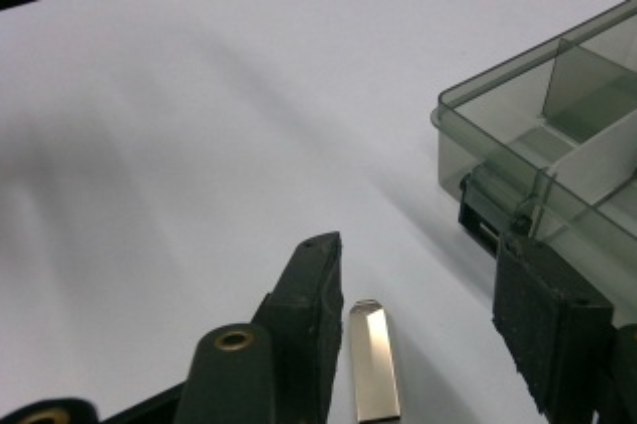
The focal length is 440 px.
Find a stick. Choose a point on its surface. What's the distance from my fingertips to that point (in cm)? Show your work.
Where the fingertips would meet: pixel (417, 266), depth ≈ 11.2 cm
Stick: pixel (376, 358), depth ≈ 13.2 cm
Ahead = object depth - fingertip depth = 13.2 - 11.2 = 2.0 cm
Right of the fingertips ≈ -1.1 cm
Down from the fingertips ≈ 2.9 cm
Straight-line distance = sqrt(ahead^2 + right^2 + down^2) = sqrt(2.0^2 + (-1.1)^2 + 2.9^2) = 3.7 cm
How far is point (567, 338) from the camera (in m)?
0.07
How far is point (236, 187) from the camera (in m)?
0.19
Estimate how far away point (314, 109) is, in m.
0.22
